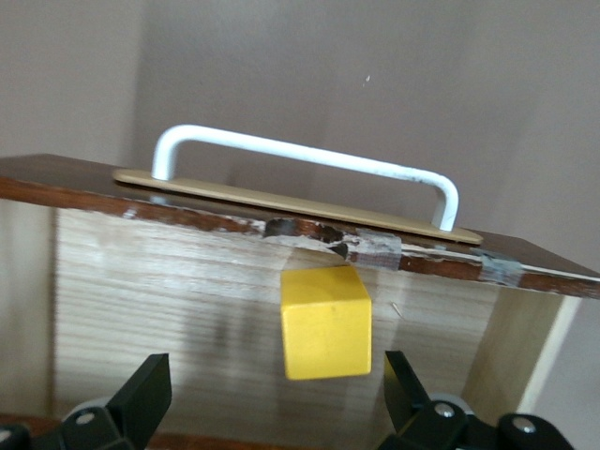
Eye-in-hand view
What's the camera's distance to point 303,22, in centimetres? 30.1 centimetres
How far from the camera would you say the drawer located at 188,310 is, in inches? 9.7 inches
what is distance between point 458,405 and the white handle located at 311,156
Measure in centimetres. 12.9 centimetres
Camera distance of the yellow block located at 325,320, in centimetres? 18.8 centimetres
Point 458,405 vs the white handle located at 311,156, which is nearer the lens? point 458,405
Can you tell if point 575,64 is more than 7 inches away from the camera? yes
